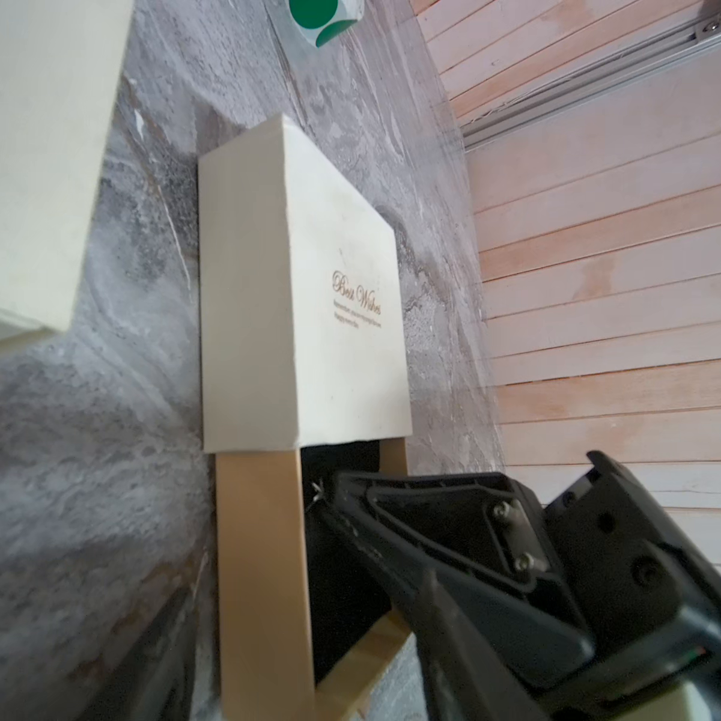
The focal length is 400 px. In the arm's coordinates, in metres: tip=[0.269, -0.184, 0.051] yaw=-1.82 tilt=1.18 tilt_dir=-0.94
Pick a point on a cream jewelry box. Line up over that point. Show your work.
Cream jewelry box: at (339, 280)
Where the gripper would land: (282, 594)
Offset right in the picture ~ 0.017 m
Offset up in the picture ~ 0.087 m
Picture right, in the arm's axes = (cos(yaw), sin(yaw)) = (cos(-1.82), sin(-1.82)) = (-0.247, -0.969)
Picture up, in the arm's axes = (-sin(yaw), cos(yaw)) = (0.969, -0.247)
Move = offset right * picture right + offset up * picture up = 0.017 * (-0.247, -0.969) + 0.087 * (0.969, -0.247) = (0.080, -0.038) m
Target = tip + move = (0.269, -0.184) + (0.080, -0.038) = (0.349, -0.222) m
Length of the move = sqrt(0.080**2 + (-0.038)**2) = 0.089 m
Lined up before the move (within 0.02 m)? 0.089 >= 0.02, so no
